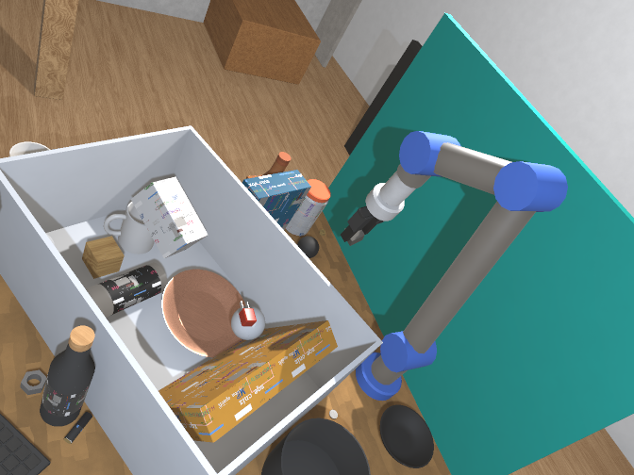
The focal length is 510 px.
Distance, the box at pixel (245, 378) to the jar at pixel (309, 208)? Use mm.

about 583 mm

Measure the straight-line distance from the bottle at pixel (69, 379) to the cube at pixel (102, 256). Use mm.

about 317 mm

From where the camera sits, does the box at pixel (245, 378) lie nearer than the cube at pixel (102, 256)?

yes

